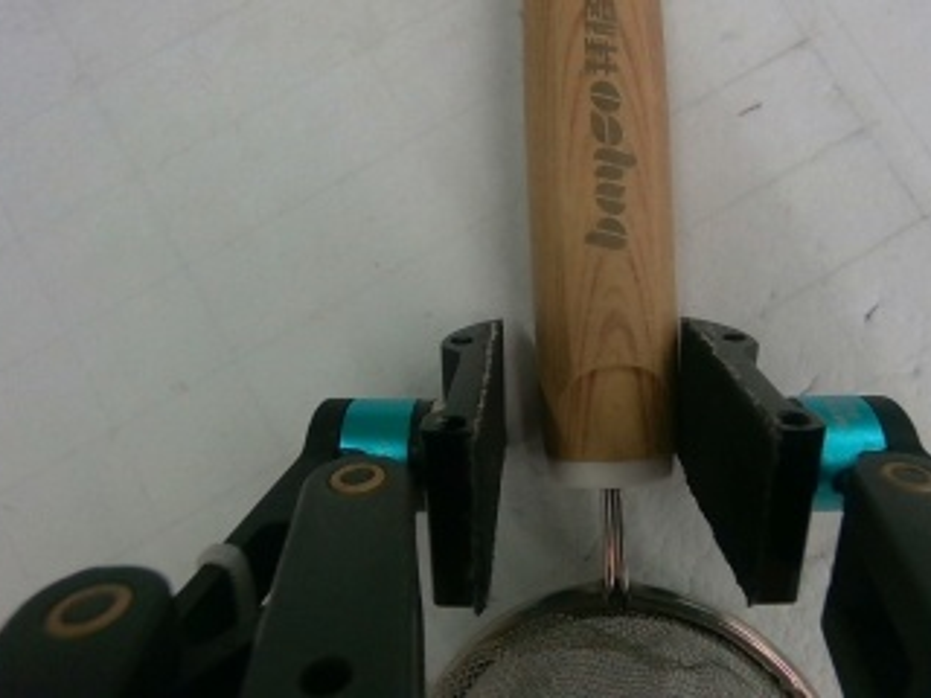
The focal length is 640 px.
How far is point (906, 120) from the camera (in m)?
0.116
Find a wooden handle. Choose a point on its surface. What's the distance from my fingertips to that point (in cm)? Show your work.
Where the fingertips would meet: pixel (576, 385), depth: about 11.2 cm
Wooden handle: pixel (603, 205), depth: about 8.6 cm
Forward = object depth - fingertip depth = 8.6 - 11.2 = -2.6 cm
Right of the fingertips: about 0.2 cm
Down from the fingertips: about -2.6 cm
Total distance = sqrt(forward^2 + right^2 + down^2) = sqrt((-2.6)^2 + 0.2^2 + (-2.6)^2) = 3.7 cm
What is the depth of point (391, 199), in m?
0.114
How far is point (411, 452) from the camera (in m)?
0.071
